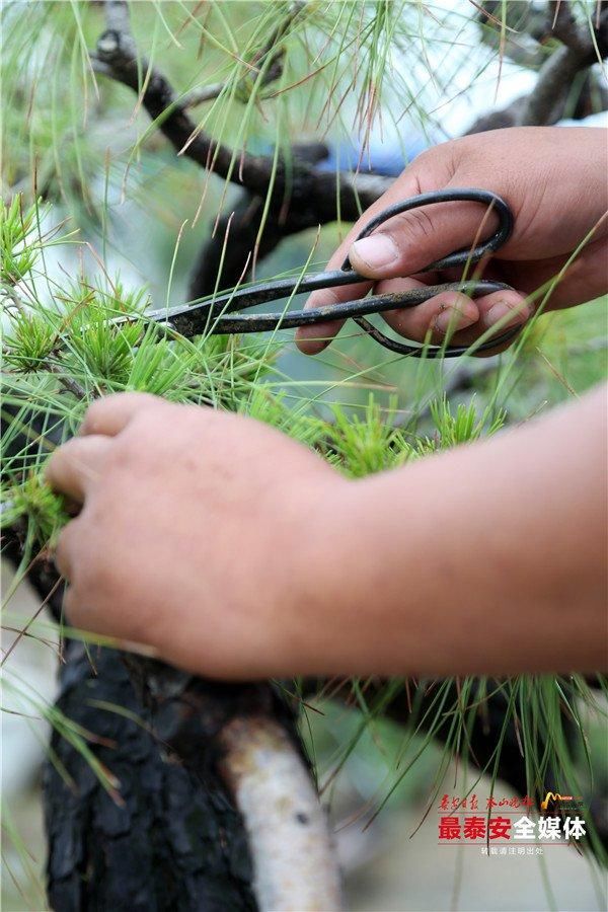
(1) What is the depth value of the spot at <224, 157>?
Options: 72.3cm | 146.4cm
Solution: 72.3cm
(2) Please identify which of the spot at <338, 520> and the spot at <136, 726> is nearest the camera.
Options: the spot at <338, 520> | the spot at <136, 726>
Solution: the spot at <338, 520>
(3) Depth order question: does the spot at <291, 511> come after the bonsai pruning shears near <362, 307> going away from the camera?
Options: No | Yes
Solution: No
(4) Tell me how far it is between the bonsai pruning shears near <362, 307> and the spot at <338, 520>.
Options: 5.9cm | 8.7cm | 12.9cm | 19.1cm
Solution: 19.1cm
(5) How much distance lies between the spot at <224, 157> and the spot at <291, 511>, point to point?
Options: 16.4cm | 35.2cm
Solution: 35.2cm
